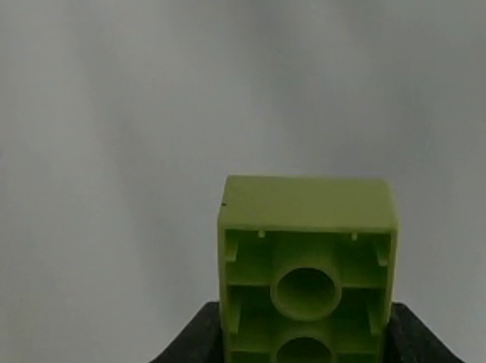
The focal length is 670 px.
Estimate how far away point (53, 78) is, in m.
0.336
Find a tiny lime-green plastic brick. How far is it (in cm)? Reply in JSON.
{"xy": [308, 245], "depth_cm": 11.7}
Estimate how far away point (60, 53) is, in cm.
33.4
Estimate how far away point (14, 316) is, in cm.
35.1
